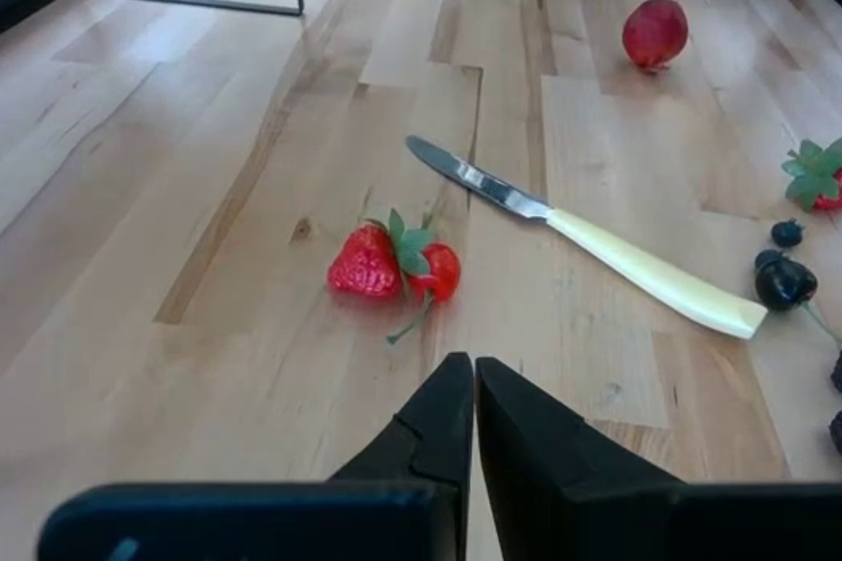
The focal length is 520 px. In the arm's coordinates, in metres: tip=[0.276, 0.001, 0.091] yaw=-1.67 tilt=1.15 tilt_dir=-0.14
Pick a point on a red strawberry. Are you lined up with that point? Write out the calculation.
Red strawberry: at (364, 272)
Where the gripper would land if it went straight down: (438, 533)
Gap right in the picture ≈ -0.032 m
Gap up in the picture ≈ 0.098 m
Picture right, in the arm's axes = (cos(yaw), sin(yaw)) = (cos(-1.67), sin(-1.67)) = (-0.099, -0.995)
Picture up, in the arm's axes = (-sin(yaw), cos(yaw)) = (0.995, -0.099)
Move = gap right × picture right + gap up × picture up = -0.032 × (-0.099, -0.995) + 0.098 × (0.995, -0.099) = (0.101, 0.022) m
Goal = tip + move = (0.276, 0.001) + (0.101, 0.022) = (0.377, 0.023) m
Distance to move = √(0.101² + 0.022²) = 0.103 m
Lined up (within 0.02 m)? 0.103 ≥ 0.02, so no
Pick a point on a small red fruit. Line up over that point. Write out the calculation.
Small red fruit: at (653, 37)
Where the gripper would land if it went straight down: (438, 533)
Gap right in the picture ≈ 0.163 m
Gap up in the picture ≈ 0.340 m
Picture right, in the arm's axes = (cos(yaw), sin(yaw)) = (cos(-1.67), sin(-1.67)) = (-0.099, -0.995)
Picture up, in the arm's axes = (-sin(yaw), cos(yaw)) = (0.995, -0.099)
Move = gap right × picture right + gap up × picture up = 0.163 × (-0.099, -0.995) + 0.340 × (0.995, -0.099) = (0.322, -0.196) m
Goal = tip + move = (0.276, 0.001) + (0.322, -0.196) = (0.598, -0.195) m
Distance to move = √(0.322² + (-0.196)²) = 0.377 m
Lined up before moving (within 0.02 m)? 0.377 ≥ 0.02, so no
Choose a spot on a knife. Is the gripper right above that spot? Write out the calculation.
Knife: at (714, 307)
Where the gripper would land if it went straight down: (438, 533)
Gap right in the picture ≈ 0.124 m
Gap up in the picture ≈ 0.093 m
Picture right, in the arm's axes = (cos(yaw), sin(yaw)) = (cos(-1.67), sin(-1.67)) = (-0.099, -0.995)
Picture up, in the arm's axes = (-sin(yaw), cos(yaw)) = (0.995, -0.099)
Move = gap right × picture right + gap up × picture up = 0.124 × (-0.099, -0.995) + 0.093 × (0.995, -0.099) = (0.080, -0.133) m
Goal = tip + move = (0.276, 0.001) + (0.080, -0.133) = (0.356, -0.132) m
Distance to move = √(0.080² + (-0.133)²) = 0.155 m
Lined up (within 0.02 m)? 0.155 ≥ 0.02, so no
